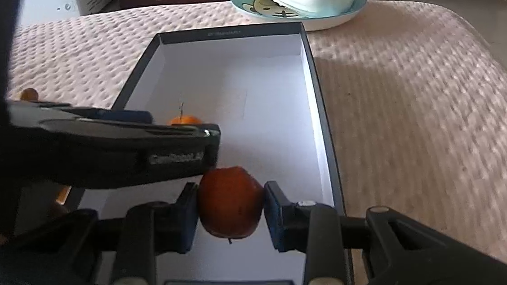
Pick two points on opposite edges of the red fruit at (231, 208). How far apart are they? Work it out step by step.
Physical size: about 2.8 cm
Opposite edges: (231, 166), (231, 240)
Size in pixels = 240 - 166 = 74 px
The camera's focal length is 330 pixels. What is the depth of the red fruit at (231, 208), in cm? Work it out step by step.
Depth = focal length * physical size / size in pixels = 330 * 2.8 / 74 = 12.5 cm
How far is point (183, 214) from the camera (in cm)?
9.5
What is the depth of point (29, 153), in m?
0.10
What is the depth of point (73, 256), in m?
0.06
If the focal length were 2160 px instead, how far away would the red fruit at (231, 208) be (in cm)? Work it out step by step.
Depth = focal length * physical size / size in pixels = 2160 * 2.8 / 74 = 81.7 cm
